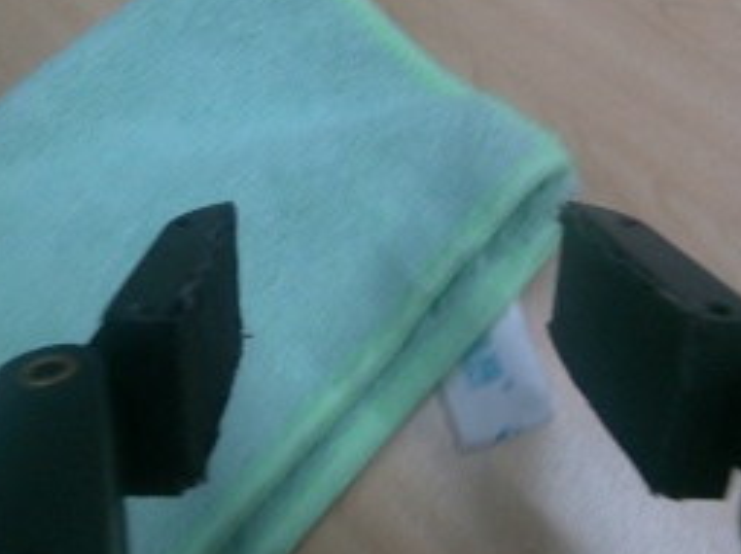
1. What's the distance from my viewpoint to the white tag seen at (497, 389), in metres?
0.131m.
2. Hey, how wide's the white tag seen at (497, 389), in metres?
0.021m.
3. depth from camera for the green towel seen at (246, 91)
I need it in metres.
0.158m.
4. What's the length of the vector from the green towel seen at (246, 91) to the white tag seen at (497, 389), in metres?
0.091m.
